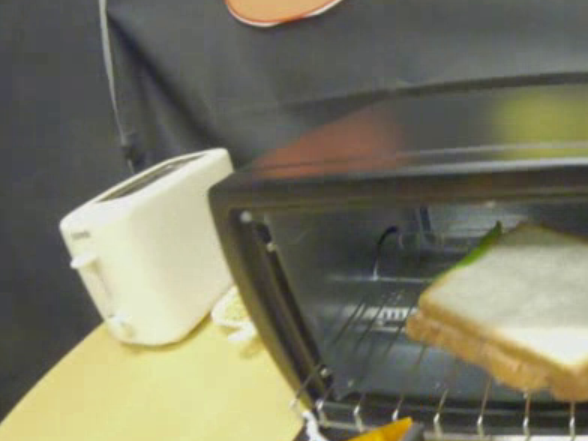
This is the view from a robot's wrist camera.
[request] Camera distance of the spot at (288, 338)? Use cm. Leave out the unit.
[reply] 29.0
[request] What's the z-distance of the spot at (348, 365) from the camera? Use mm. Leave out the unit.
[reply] 316
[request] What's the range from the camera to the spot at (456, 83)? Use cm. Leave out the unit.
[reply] 64.5
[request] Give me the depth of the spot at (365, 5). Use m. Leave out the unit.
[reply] 0.684
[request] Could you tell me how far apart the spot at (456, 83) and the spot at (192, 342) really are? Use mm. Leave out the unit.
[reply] 509
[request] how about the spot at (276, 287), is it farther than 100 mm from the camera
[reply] Yep.
